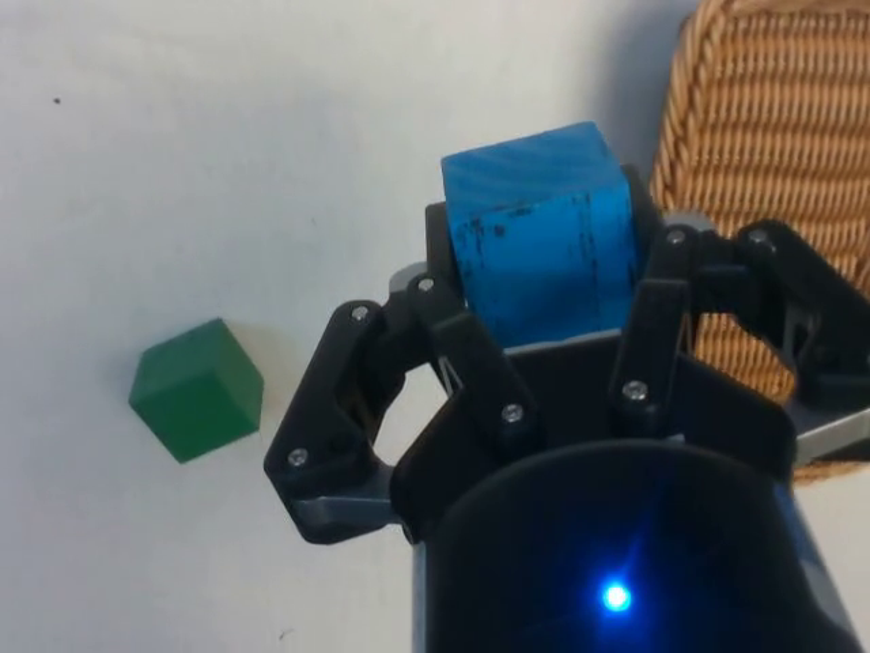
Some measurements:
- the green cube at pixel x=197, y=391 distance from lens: 43 cm
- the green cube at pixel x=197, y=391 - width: 7 cm
